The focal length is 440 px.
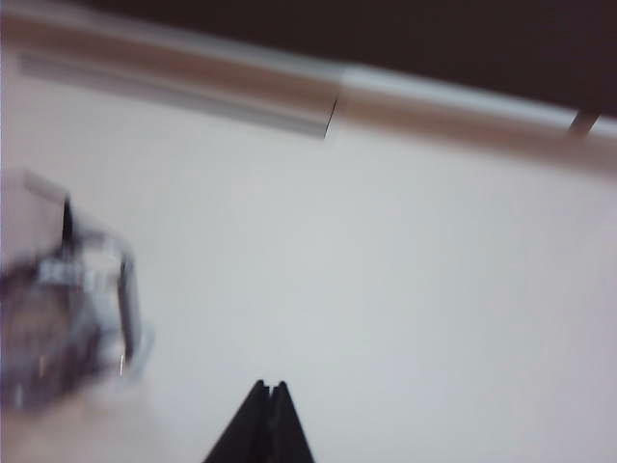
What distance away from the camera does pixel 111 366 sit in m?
0.256

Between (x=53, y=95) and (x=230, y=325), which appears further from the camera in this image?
(x=53, y=95)

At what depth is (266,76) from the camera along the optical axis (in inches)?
19.88

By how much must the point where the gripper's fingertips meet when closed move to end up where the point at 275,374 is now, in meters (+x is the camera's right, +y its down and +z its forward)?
(-0.015, 0.050, 0.170)

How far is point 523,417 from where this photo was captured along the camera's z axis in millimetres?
268

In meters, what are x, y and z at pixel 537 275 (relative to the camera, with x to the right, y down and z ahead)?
(0.180, 0.036, 0.355)

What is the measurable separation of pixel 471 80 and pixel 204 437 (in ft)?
1.652

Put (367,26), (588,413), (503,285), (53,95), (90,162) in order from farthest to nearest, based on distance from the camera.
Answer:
1. (367,26)
2. (53,95)
3. (90,162)
4. (503,285)
5. (588,413)

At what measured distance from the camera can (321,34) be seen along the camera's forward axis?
0.547 meters

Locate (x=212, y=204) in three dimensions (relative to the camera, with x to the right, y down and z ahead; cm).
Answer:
(-8.3, -2.1, 35.7)

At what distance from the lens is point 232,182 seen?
0.379 m

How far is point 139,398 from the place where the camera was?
24.5 cm

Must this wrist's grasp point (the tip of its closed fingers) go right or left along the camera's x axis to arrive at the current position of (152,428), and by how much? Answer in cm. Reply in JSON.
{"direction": "left", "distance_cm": 7.7}

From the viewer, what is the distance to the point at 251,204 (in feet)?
1.195

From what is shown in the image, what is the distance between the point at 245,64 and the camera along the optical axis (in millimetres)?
516

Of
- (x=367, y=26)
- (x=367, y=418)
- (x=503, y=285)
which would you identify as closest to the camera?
(x=367, y=418)

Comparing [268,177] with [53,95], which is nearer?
[268,177]

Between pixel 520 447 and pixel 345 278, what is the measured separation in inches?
5.86

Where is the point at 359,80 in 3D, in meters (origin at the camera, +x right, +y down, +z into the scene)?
(0.055, -0.181, 0.533)

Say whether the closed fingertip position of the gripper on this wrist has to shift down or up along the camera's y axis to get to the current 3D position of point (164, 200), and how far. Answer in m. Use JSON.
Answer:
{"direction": "up", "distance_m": 0.061}

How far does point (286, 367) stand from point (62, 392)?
0.409ft

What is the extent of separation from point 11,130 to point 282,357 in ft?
1.023

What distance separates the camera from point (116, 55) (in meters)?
0.487

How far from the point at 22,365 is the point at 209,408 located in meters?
0.101

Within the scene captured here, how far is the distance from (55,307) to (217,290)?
0.338 feet

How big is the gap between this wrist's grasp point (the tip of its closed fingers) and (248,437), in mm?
16

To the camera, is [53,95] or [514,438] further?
[53,95]
